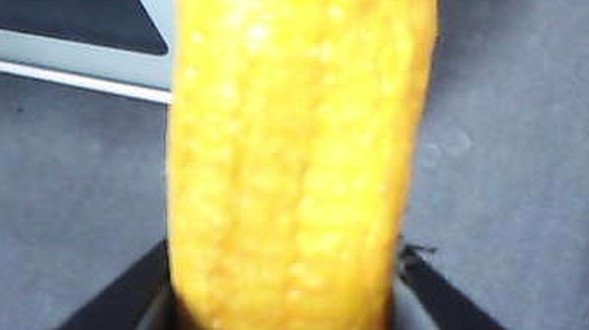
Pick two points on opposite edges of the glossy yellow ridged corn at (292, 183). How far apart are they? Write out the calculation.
Real span ≈ 3.2 cm
Endpoints: (169, 177), (407, 190)
Apparent span = √((407 − 169)² + (190 − 177)²) = 238 px
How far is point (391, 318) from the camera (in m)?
0.115
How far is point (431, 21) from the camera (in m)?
0.102
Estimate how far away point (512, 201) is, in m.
0.380
